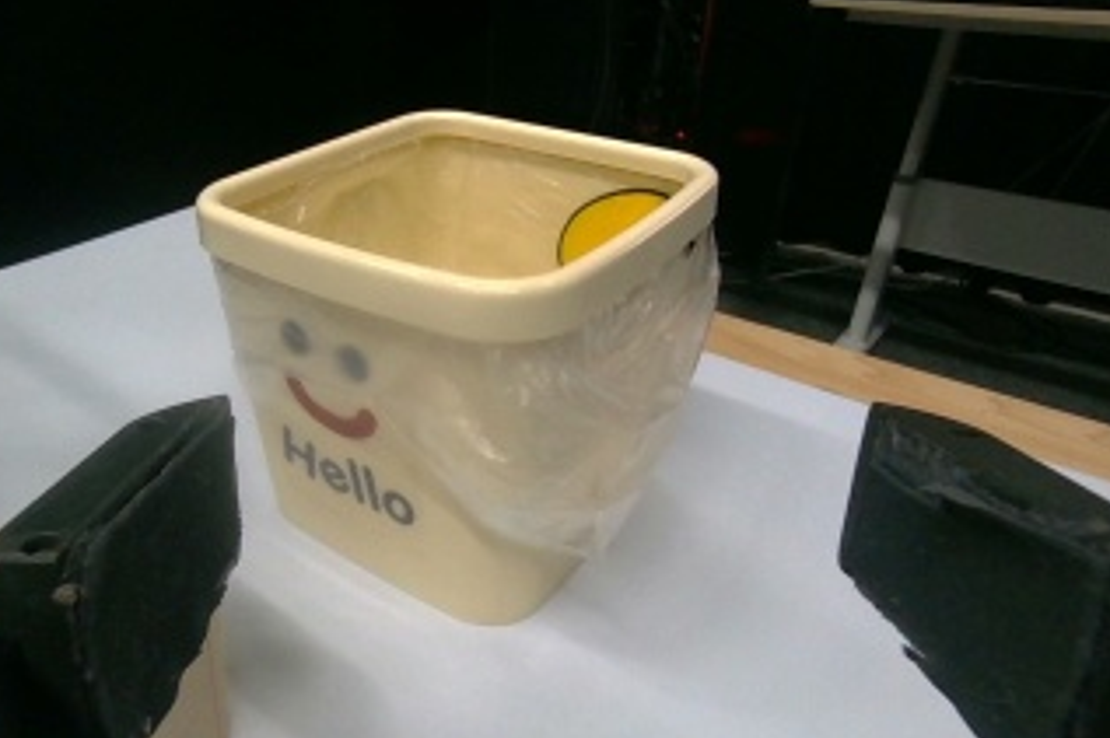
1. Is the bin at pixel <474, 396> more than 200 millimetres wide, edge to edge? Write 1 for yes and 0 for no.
0
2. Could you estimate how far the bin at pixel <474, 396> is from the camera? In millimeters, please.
229 millimetres.
